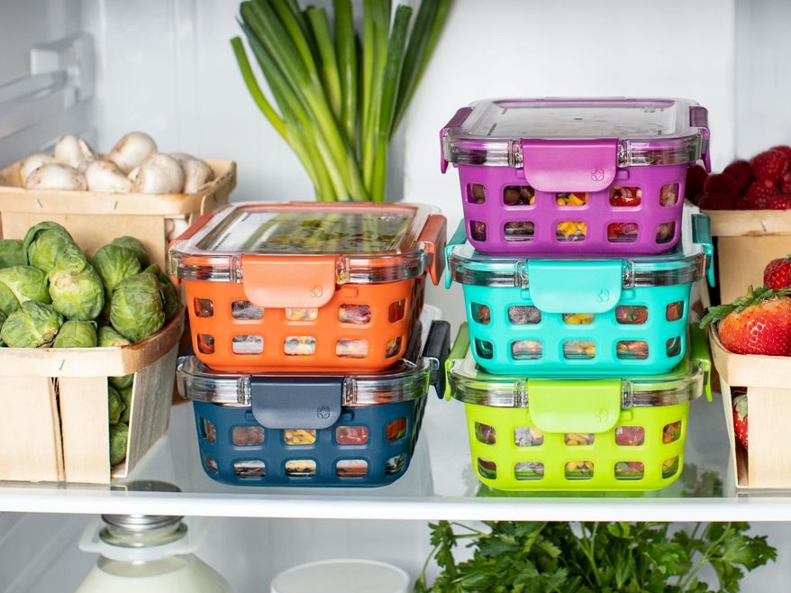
**Question:** Find the real distance, not the image one, between the teal food storage container at 579,308 and the navy blue food storage container at 313,420. Tell me briefly.
**Answer:** Just about 18.1 cm.

**Question:** Estimate the real-world distance between the purple food storage container at 575,175 and the spot at 67,438. Tell me briefly.
**Answer:** Straight line: 36.2 cm.

**Question:** how far away is the purple food storage container at 575,175 from the camera in this shot
Answer in a sentence.
**Answer:** It's 113.4 cm away.

**Question:** Quick one: depth of the teal food storage container at 579,308? Tell me briefly.
**Answer:** 114.2 cm from the camera.

